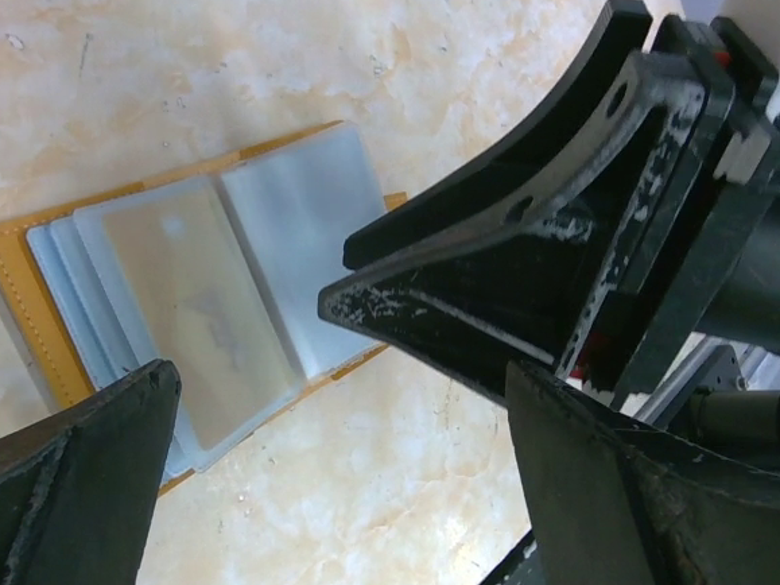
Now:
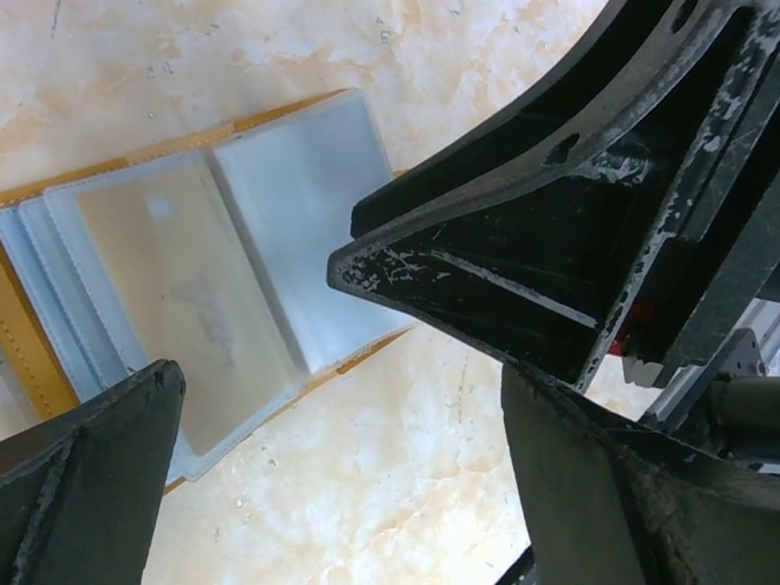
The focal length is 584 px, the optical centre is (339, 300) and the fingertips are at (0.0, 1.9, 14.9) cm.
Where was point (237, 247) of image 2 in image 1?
[242, 263]
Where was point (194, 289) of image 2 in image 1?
[203, 300]
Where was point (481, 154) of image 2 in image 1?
[457, 199]
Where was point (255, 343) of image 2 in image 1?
[257, 350]
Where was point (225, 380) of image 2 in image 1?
[230, 383]
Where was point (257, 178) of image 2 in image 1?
[260, 202]
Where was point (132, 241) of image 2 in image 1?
[149, 257]
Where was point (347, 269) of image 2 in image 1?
[336, 304]
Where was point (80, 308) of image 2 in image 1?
[102, 315]
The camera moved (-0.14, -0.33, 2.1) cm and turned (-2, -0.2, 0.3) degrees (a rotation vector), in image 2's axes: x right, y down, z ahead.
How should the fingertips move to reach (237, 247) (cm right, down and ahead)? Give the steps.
Same point in image 1: (242, 263)
Lens distortion: small
Without the rotation = (242, 263) rotated by (2, 0.2, -0.3) degrees = (244, 243)
Shift in x = 244 − 237 = 7 px, too small to triangulate
Estimated depth ≈ 20.3 cm
Right of the camera = (x − centre x) × depth / focal length = (237 − 339) × 20.3 / 584 = -3.5 cm
Down from the camera = (y − centre y) × depth / focal length = (247 − 300) × 20.3 / 584 = -1.8 cm
From the fingertips = (right, down, depth) − fingertips = (-3.5, -1.8, 20.3) − (0.0, 1.9, 14.9) = (-3.5, -3.7, 5.4) cm
Between the fingers? no
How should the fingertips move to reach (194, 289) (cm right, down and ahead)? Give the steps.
Same point in image 1: (203, 300)
Lens distortion: small
Without the rotation = (203, 300) rotated by (2, 0.2, -0.3) degrees = (205, 280)
Shift in x = 205 − 194 = 11 px
Pixels from centre = 205 − 339 = -134 px
Depth = (focal length × move right − pixels from centre × move ahead) / shift = (584 × (-0.14) − (-134) × 2.1) / 11 = (-81.76 − (-281.4)) / 11 = 199.64 / 11 = 18.1 cm
Right of the camera = (x − centre x) × depth / focal length = (194 − 339) × 18.1 / 584 = -4.5 cm
Down from the camera = (y − centre y) × depth / focal length = (289 − 300) × 18.1 / 584 = -0.3 cm
From the fingertips = (right, down, depth) − fingertips = (-4.5, -0.3, 18.1) − (0.0, 1.9, 14.9) = (-4.5, -2.2, 3.2) cm
Between the fingers? no
